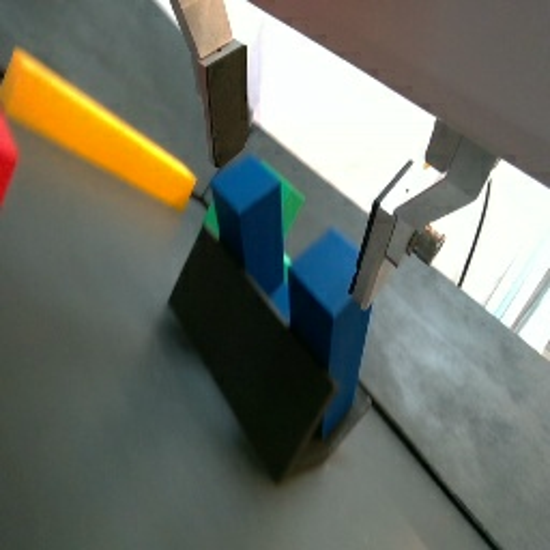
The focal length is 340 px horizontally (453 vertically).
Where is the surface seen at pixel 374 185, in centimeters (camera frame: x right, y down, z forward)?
(19.4, -12.5, 61.1)

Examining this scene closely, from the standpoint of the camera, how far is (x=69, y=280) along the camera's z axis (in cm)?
17.6

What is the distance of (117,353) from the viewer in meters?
0.160

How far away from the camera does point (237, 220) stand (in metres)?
0.186

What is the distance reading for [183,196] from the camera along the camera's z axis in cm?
43.2

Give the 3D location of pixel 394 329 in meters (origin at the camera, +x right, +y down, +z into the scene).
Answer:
(0.158, 0.049, 0.421)

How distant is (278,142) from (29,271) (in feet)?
1.780

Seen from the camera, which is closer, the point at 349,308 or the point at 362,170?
the point at 349,308

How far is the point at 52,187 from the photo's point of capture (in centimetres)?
24.1

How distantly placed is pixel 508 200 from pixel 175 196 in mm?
491

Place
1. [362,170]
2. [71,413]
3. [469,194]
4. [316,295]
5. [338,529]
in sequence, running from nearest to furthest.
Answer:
[469,194]
[71,413]
[316,295]
[338,529]
[362,170]

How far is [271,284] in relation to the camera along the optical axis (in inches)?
9.04

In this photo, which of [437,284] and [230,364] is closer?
[230,364]

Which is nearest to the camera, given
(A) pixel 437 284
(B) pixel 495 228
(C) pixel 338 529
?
(C) pixel 338 529

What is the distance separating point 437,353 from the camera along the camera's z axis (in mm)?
401

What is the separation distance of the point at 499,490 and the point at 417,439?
0.076 m

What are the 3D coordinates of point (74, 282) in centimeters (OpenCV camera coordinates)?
(-10.3, 0.2, 17.7)

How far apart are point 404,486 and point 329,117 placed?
53.7cm

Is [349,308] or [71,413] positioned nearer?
[71,413]

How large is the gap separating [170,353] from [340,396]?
101 mm

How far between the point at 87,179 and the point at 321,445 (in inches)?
10.21

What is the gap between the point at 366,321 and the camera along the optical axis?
0.172 m

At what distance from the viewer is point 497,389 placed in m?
0.374
